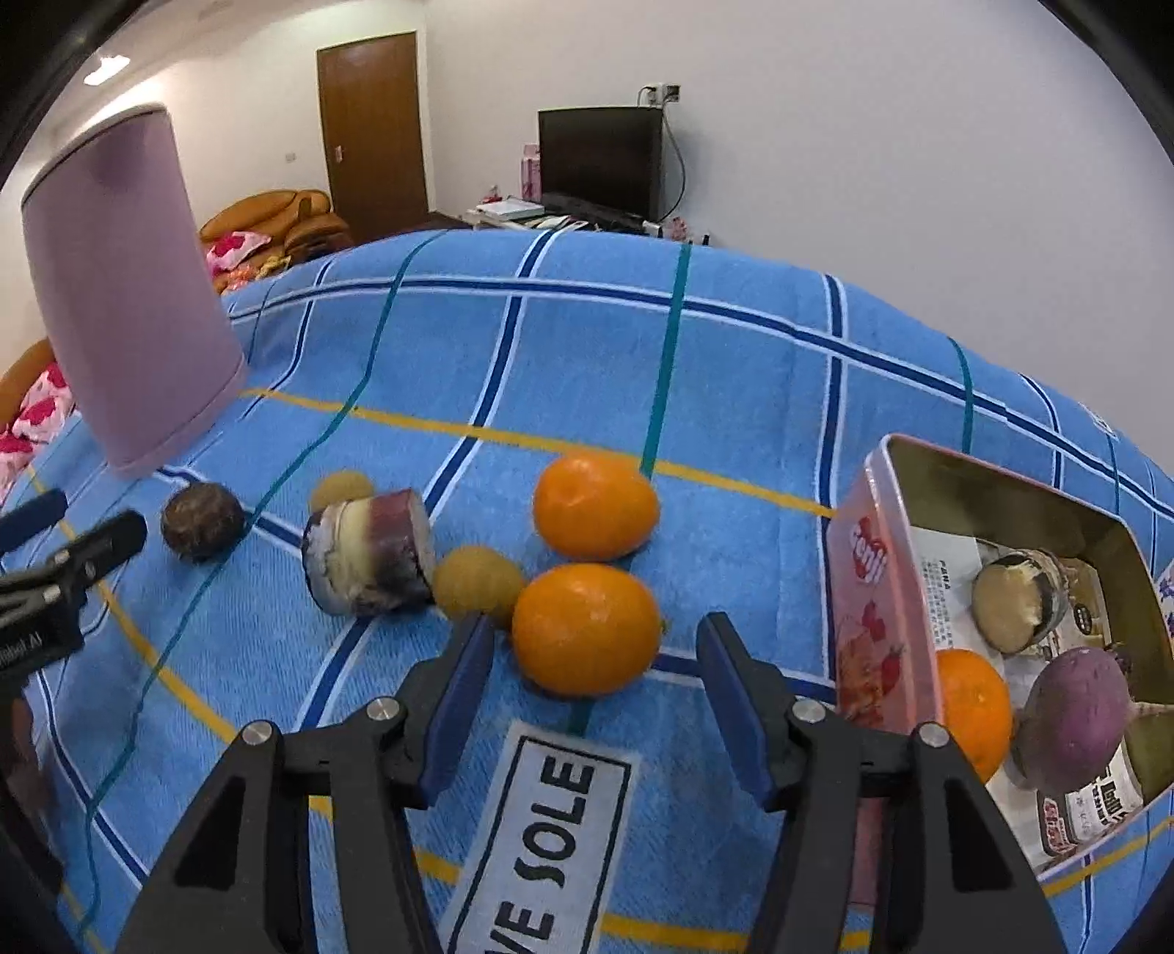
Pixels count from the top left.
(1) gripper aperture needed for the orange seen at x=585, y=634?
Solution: About 3.9 centimetres
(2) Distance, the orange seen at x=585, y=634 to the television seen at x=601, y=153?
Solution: About 185.1 centimetres
